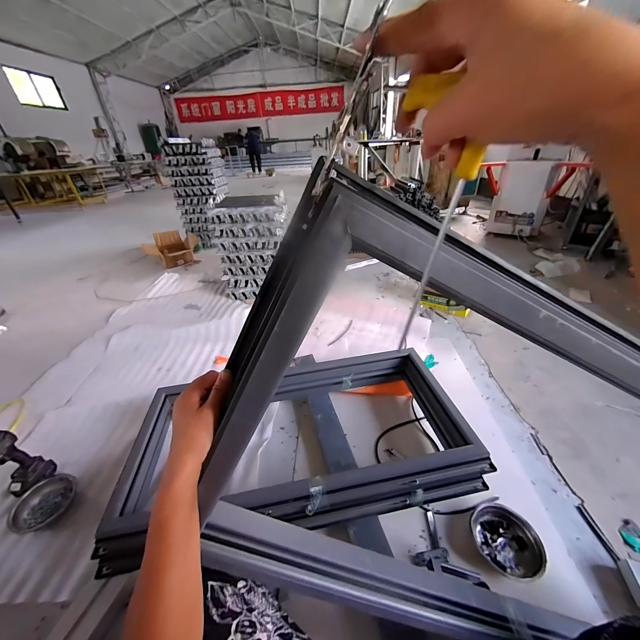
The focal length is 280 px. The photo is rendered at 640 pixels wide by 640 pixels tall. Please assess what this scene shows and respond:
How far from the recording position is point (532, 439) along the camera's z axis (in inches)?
44.06

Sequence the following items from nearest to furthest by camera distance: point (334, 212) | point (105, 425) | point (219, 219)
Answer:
point (334, 212), point (105, 425), point (219, 219)

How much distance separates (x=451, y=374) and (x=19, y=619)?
5.759 ft

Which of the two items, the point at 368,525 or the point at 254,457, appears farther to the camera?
the point at 254,457

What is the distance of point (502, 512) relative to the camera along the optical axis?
865 mm

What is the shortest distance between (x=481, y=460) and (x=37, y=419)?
1908 mm

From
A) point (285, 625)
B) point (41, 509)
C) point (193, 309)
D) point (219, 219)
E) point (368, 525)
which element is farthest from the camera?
point (193, 309)

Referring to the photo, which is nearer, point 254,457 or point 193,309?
point 254,457

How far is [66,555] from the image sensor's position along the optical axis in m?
0.850

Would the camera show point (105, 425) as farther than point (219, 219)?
No

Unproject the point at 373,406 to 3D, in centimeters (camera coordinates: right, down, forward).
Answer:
(24.4, 39.2, 126.4)

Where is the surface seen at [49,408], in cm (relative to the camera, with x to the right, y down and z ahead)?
(-135.6, 44.6, 140.0)

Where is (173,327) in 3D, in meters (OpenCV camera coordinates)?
(-1.048, 0.051, 1.992)

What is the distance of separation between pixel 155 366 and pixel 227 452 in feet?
5.004

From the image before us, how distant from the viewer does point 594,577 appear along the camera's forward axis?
2.518 feet

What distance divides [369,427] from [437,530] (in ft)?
1.319

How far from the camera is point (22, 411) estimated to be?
137.4 cm

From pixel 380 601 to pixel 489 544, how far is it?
22.34 inches

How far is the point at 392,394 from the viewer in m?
1.317

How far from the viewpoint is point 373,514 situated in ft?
2.739

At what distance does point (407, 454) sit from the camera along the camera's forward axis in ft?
3.542

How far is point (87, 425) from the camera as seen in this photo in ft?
4.259

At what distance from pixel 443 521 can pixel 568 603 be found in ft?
1.005
